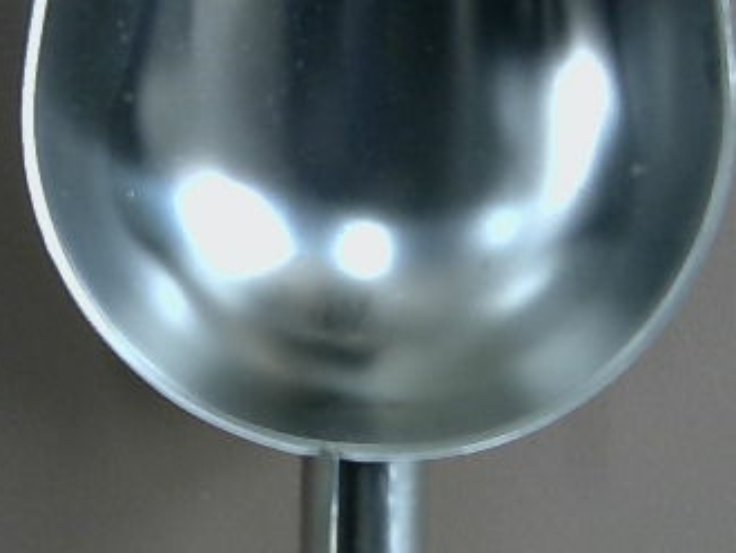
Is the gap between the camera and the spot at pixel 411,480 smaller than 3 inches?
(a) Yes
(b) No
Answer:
(b)
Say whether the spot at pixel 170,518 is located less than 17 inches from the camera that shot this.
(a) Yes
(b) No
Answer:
(a)
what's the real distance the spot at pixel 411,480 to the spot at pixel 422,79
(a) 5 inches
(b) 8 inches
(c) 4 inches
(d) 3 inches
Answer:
(d)
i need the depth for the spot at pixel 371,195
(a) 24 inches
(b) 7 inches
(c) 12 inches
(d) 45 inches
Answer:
(b)
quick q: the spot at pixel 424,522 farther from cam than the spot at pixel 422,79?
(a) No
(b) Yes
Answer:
(b)
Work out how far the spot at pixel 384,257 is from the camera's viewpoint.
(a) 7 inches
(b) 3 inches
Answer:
(a)
